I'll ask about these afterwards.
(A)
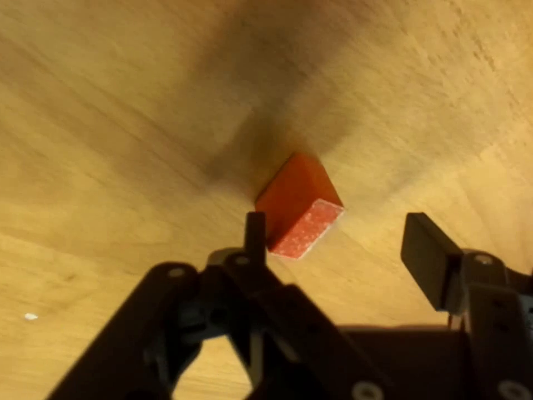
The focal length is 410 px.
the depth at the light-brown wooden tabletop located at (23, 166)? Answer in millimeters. 144 millimetres
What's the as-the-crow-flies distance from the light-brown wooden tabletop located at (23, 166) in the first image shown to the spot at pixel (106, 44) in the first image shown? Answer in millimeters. 55 millimetres
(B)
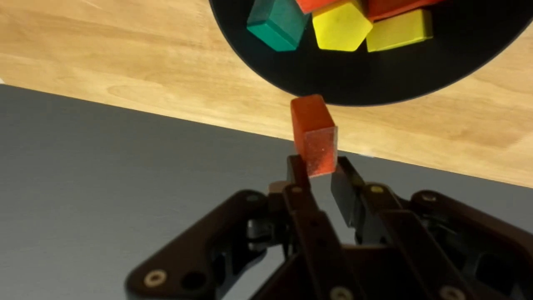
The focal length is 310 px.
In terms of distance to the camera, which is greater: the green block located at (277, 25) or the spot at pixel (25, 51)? the spot at pixel (25, 51)
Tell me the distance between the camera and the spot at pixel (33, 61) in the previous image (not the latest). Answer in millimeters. 121 millimetres
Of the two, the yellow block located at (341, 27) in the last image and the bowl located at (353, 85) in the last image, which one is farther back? the bowl
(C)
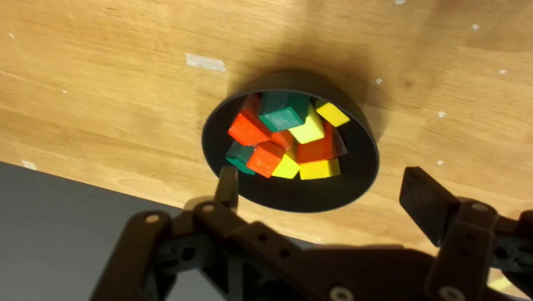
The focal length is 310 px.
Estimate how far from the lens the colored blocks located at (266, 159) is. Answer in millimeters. 309 millimetres
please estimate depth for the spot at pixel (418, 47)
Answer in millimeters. 257 millimetres
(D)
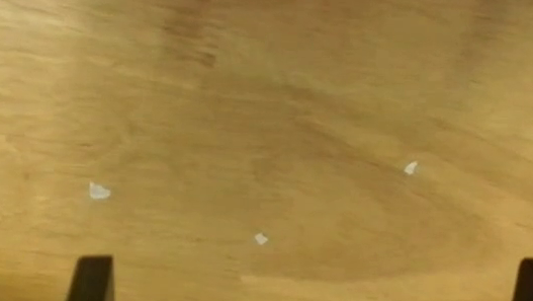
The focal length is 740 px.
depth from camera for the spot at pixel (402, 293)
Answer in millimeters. 299 millimetres
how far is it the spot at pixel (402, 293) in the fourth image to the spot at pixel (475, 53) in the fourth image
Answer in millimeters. 99 millimetres
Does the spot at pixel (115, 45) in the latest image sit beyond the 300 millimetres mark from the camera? no
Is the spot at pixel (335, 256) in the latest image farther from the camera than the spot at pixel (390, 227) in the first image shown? yes
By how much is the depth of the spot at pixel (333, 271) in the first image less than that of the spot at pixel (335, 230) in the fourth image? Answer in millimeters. 39 millimetres
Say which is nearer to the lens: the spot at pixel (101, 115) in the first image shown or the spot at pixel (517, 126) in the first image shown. the spot at pixel (101, 115) in the first image shown
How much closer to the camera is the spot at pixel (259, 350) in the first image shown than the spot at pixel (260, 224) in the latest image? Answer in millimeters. 172 millimetres
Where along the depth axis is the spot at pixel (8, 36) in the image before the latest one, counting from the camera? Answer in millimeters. 343 millimetres
